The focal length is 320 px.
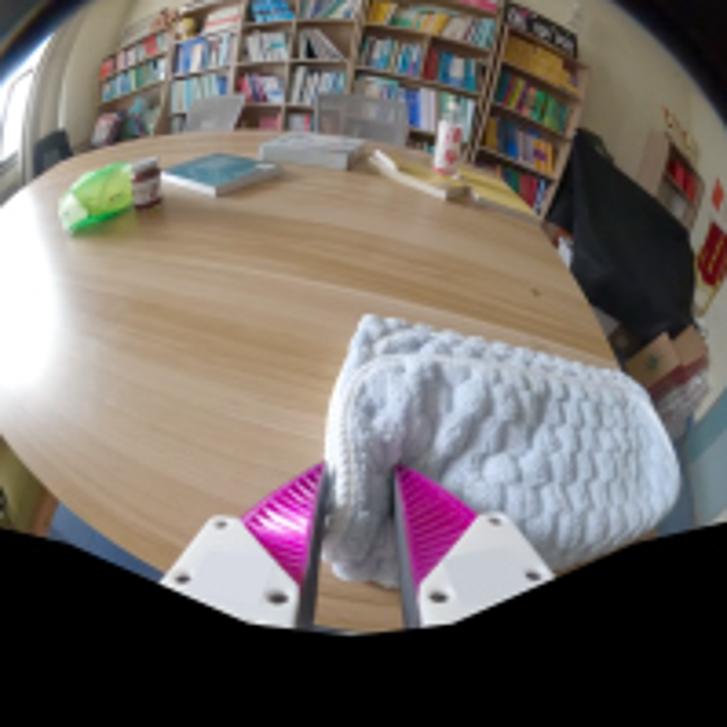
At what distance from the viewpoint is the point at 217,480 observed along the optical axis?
181 mm

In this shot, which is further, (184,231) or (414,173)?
(414,173)

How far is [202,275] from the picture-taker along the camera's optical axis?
0.310 m

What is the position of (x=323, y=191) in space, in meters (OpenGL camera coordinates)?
(-0.070, 0.307, -0.511)

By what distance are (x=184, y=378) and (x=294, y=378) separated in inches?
3.53

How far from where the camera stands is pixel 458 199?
617mm

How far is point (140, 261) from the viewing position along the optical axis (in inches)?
12.29

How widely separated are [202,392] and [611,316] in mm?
1998

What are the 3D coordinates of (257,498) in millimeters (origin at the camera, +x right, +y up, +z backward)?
(-65, -85, -179)

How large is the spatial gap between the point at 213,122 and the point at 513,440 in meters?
2.421

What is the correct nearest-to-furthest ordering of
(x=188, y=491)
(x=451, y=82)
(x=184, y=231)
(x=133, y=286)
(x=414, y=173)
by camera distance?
(x=188, y=491)
(x=133, y=286)
(x=184, y=231)
(x=414, y=173)
(x=451, y=82)

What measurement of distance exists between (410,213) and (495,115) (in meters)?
1.754

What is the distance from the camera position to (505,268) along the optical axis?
0.431 meters

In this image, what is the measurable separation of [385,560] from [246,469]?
105mm

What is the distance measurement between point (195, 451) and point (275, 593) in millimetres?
153

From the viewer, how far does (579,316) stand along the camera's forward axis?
0.391 meters

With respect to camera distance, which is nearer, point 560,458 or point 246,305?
point 560,458

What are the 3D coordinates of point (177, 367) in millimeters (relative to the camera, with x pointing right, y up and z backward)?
(-151, -5, -229)

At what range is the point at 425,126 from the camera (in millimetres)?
1537

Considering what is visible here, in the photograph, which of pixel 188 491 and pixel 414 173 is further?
pixel 414 173

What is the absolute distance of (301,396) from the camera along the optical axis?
9.25 inches

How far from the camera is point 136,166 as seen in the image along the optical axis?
33.9cm

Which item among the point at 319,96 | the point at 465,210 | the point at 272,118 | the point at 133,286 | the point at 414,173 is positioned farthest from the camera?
the point at 272,118
